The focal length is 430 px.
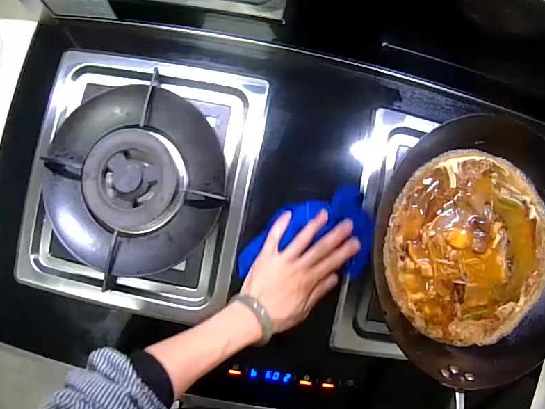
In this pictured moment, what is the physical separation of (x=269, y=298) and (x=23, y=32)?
0.540 meters

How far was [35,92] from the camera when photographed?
1.999 ft

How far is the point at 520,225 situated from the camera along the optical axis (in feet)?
1.670

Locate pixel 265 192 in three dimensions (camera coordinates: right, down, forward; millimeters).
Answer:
(-9, -16, 558)

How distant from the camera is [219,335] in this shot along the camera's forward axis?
44.6 centimetres

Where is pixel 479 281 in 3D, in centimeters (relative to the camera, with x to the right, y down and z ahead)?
(26.1, 9.6, 48.8)

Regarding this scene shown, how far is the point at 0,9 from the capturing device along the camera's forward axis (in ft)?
1.812

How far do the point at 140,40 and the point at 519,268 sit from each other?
24.42 inches

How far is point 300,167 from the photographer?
1.856 feet

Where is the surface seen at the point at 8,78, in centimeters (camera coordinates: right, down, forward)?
(-39.8, -19.0, 53.7)

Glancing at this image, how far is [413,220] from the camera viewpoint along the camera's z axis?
49.7 cm

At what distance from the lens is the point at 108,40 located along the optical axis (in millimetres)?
570

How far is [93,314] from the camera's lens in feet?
1.721

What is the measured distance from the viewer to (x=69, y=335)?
1.765 feet
